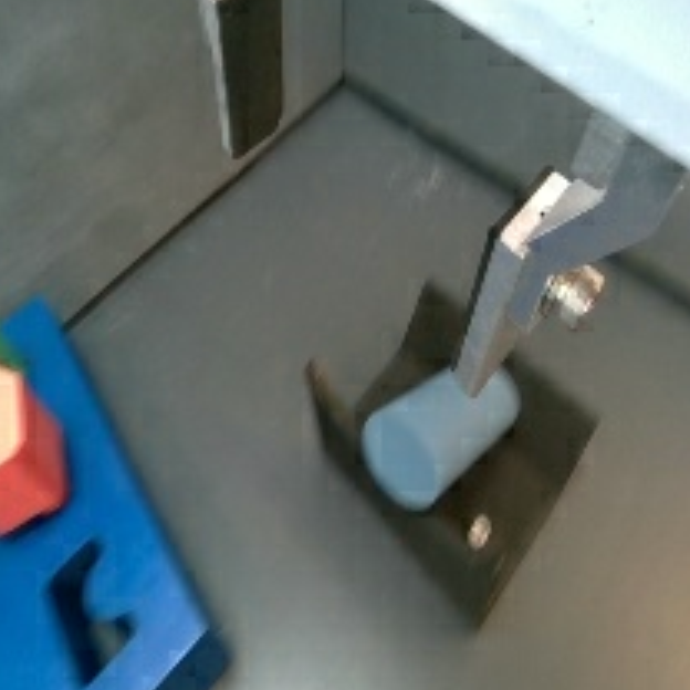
Can you tell how far the spot at pixel column 416, row 529 is from the camera? Measure in centimeters.
The spot at pixel column 416, row 529 is at a depth of 27.2 cm.
How much farther off is the spot at pixel column 489, row 144 than the spot at pixel column 4, row 333? Measure in centimeters.
Along the optical axis, the spot at pixel column 489, row 144 is offset behind the spot at pixel column 4, row 333 by 8.4 cm.
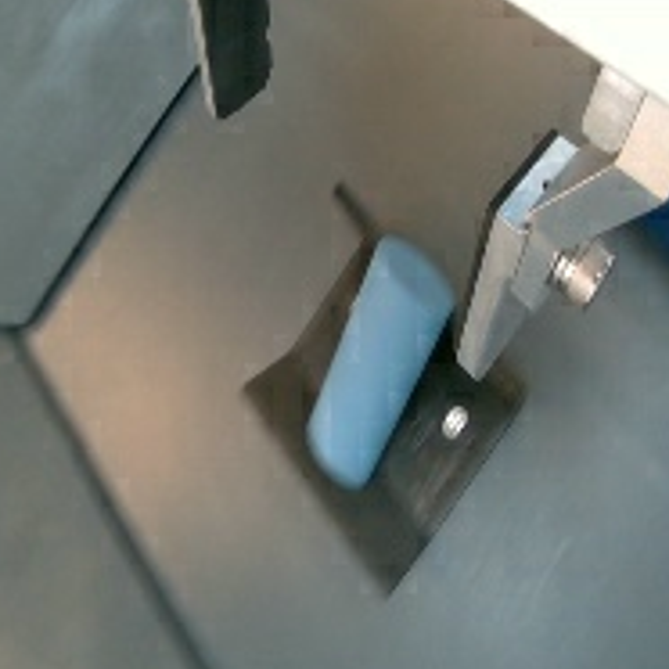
Can you tell how far the spot at pixel column 134, row 16 is from the camera? Measure in centimeters.
The spot at pixel column 134, row 16 is at a depth of 38.2 cm.
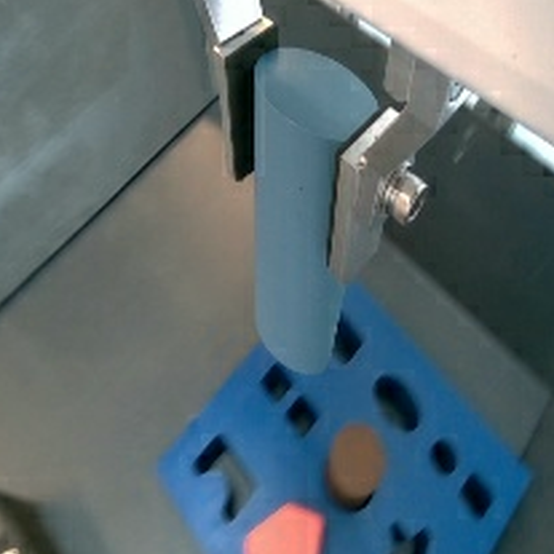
Can you tell how far the spot at pixel column 445, row 236 is from the camera? Measure in centimeters.
The spot at pixel column 445, row 236 is at a depth of 43.8 cm.
